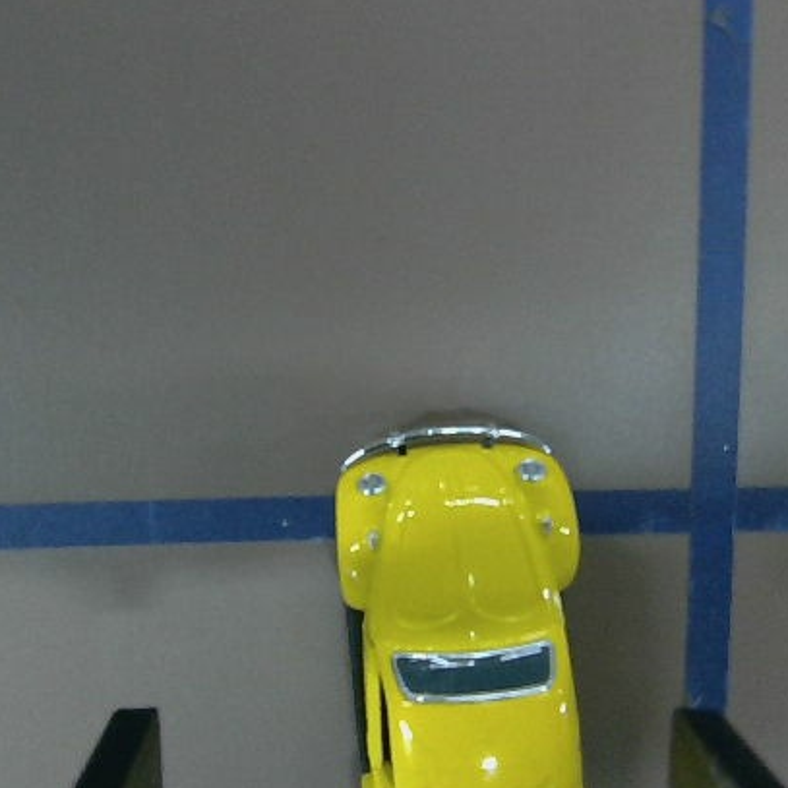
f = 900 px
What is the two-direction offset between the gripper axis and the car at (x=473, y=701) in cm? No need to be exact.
right by 1 centimeter / up by 1 centimeter
